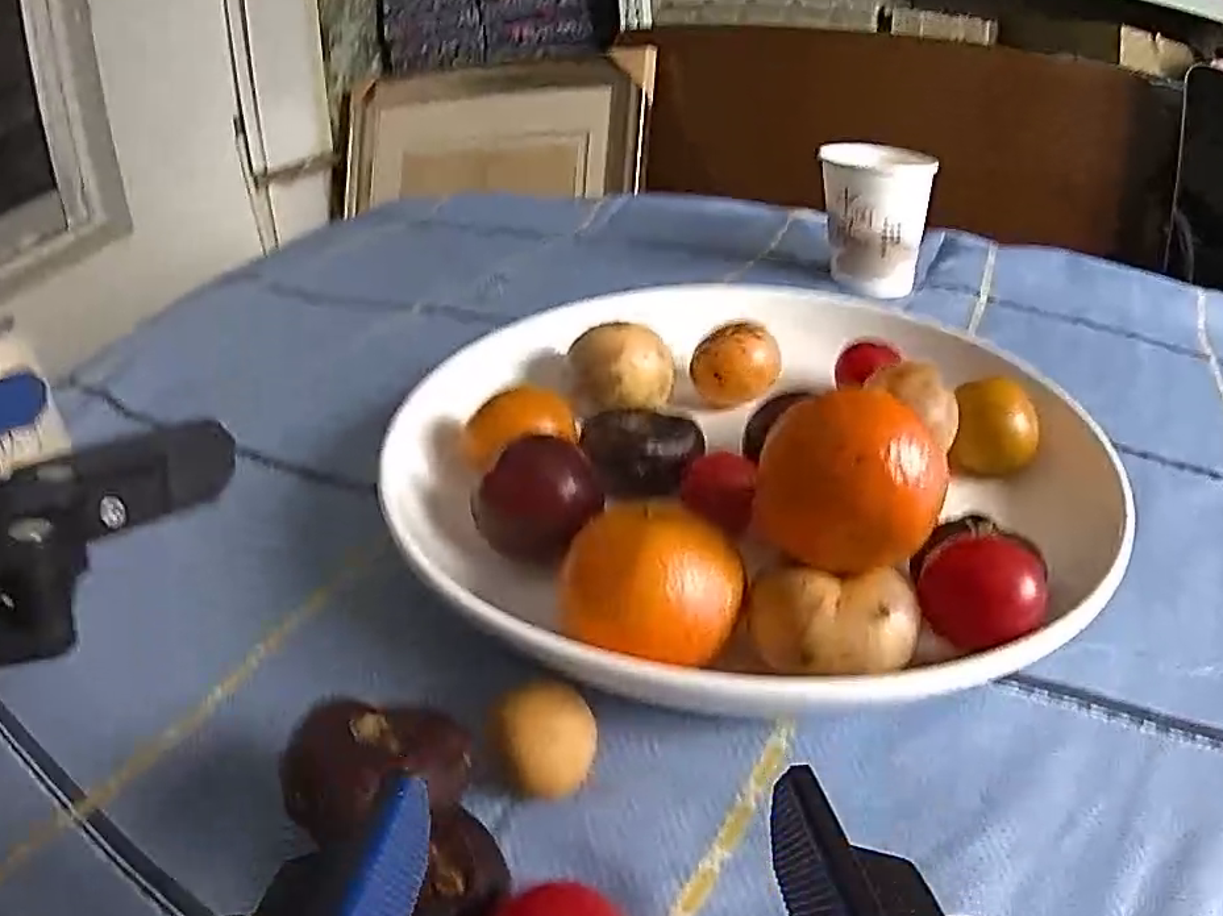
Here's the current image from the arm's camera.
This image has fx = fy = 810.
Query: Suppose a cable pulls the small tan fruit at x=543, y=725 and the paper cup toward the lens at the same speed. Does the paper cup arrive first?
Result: no
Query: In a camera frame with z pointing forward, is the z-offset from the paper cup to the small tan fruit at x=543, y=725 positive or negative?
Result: negative
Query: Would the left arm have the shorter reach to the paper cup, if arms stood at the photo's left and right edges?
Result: no
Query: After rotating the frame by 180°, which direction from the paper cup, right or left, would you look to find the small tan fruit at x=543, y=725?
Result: right
